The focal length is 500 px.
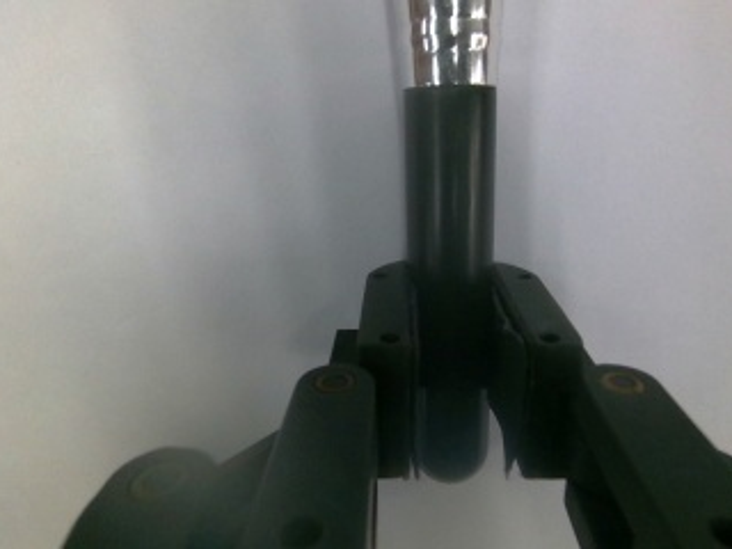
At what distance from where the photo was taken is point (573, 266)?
103 mm

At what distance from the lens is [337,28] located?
9.6cm

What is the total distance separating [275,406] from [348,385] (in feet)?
0.188

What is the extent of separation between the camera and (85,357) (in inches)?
4.72

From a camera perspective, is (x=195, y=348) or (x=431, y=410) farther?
(x=195, y=348)

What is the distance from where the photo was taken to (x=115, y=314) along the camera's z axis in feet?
0.382

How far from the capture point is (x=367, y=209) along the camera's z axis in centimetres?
10.4

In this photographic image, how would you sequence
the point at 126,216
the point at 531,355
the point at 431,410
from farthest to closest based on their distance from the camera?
the point at 126,216 > the point at 431,410 > the point at 531,355

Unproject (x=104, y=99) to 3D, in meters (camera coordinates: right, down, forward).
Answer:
(-0.053, -0.035, 0.104)

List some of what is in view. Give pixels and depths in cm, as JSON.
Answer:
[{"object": "black handle", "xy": [449, 229], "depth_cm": 7.8}]

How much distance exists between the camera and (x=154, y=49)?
3.97 inches

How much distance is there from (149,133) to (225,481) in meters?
0.074

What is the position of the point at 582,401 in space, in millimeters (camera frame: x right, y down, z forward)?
(29, 17, 65)

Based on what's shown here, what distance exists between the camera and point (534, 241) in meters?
0.102

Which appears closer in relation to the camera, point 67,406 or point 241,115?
point 241,115

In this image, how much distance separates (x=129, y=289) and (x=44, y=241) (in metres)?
0.021

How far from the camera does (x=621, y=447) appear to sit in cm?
5.3

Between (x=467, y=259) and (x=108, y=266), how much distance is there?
0.080m
